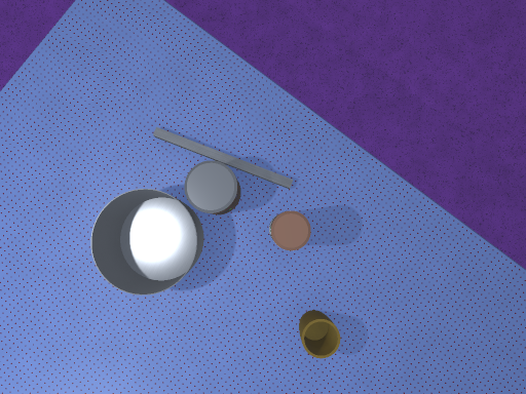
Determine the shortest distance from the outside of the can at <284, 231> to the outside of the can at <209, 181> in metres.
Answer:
0.06
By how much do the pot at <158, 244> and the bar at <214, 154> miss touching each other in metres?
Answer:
0.08
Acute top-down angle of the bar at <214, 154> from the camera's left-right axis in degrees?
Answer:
21
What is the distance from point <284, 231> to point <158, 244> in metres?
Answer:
0.24
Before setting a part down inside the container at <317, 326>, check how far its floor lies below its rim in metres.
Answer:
0.07
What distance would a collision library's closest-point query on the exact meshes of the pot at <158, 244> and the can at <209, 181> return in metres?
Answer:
0.01
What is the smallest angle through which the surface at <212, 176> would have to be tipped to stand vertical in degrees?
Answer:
90
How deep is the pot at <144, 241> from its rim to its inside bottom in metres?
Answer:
0.10
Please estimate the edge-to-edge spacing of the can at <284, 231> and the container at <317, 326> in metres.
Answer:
0.11
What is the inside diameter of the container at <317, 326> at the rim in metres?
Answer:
0.05
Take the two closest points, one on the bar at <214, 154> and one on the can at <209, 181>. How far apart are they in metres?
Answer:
0.01
